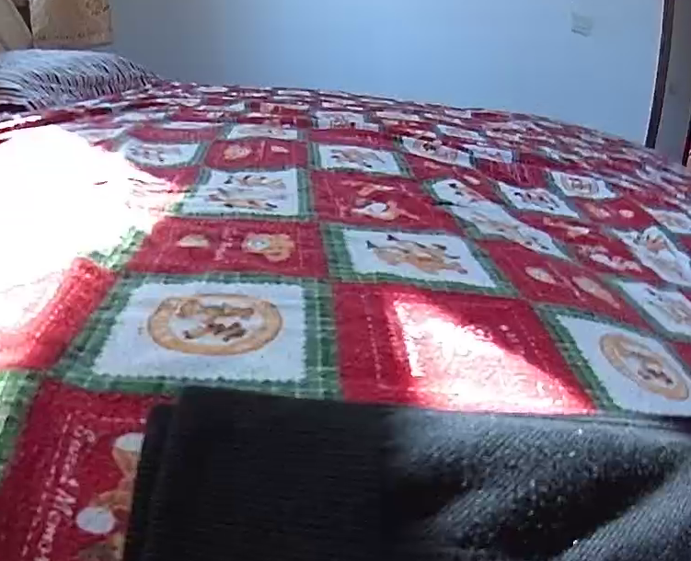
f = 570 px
the spot at (173, 496) distance to camera	112 millimetres
more remote of the spot at (463, 455) and the spot at (348, 113)	The spot at (348, 113)
the spot at (677, 140) observed depth	3949 millimetres
spatial distance the spot at (463, 455) to the spot at (138, 49)	2400 millimetres
depth margin the spot at (138, 49) over the spot at (526, 418)	1977 millimetres
true distance the spot at (14, 467) to the spot at (173, 496)	59 millimetres
point-to-point distance the spot at (677, 140)–the spot at (526, 418)	4832 millimetres
